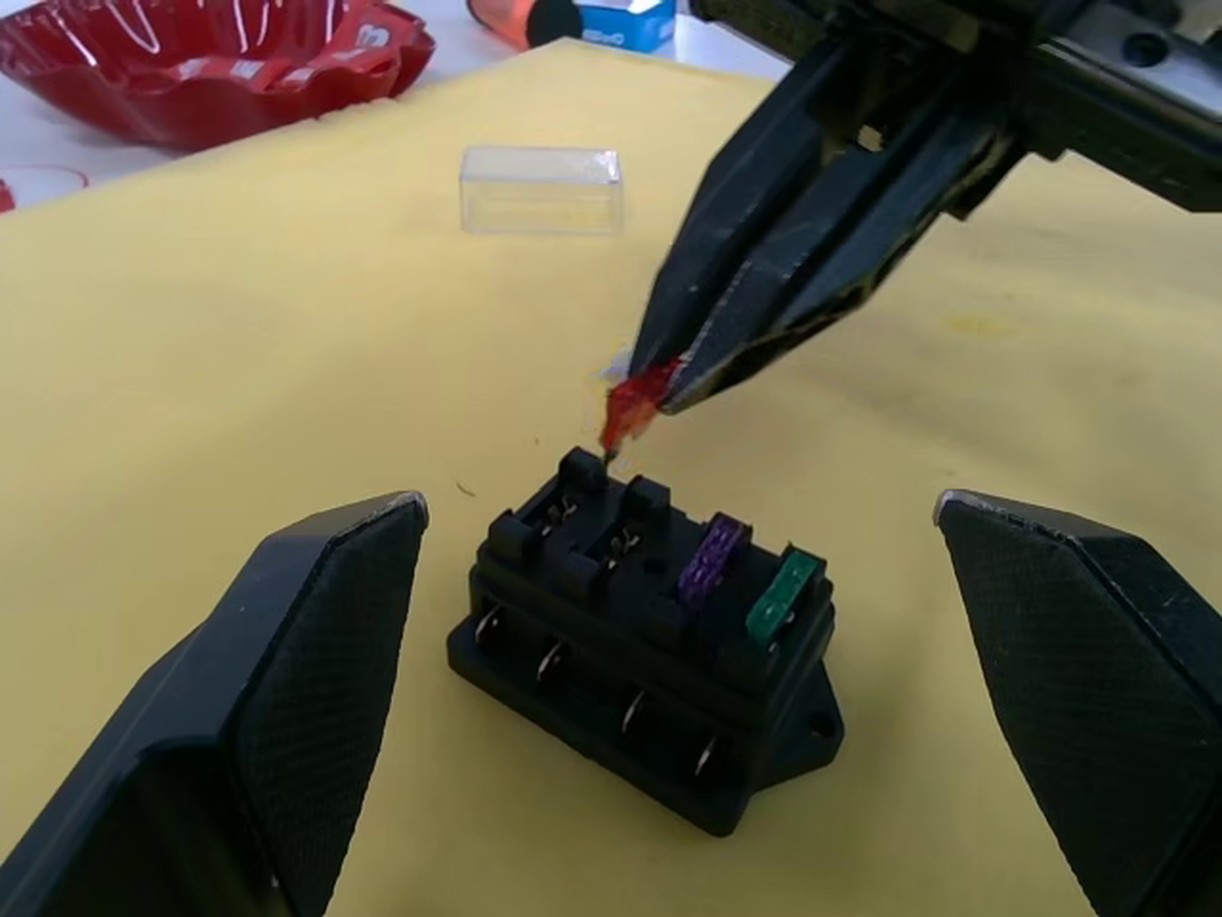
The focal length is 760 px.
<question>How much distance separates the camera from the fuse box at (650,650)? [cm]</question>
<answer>13.0 centimeters</answer>
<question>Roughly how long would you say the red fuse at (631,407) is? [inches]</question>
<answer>0.8 inches</answer>
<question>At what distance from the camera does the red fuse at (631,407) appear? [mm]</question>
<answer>137 millimeters</answer>
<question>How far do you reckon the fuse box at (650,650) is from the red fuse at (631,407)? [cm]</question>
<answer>4.3 centimeters</answer>
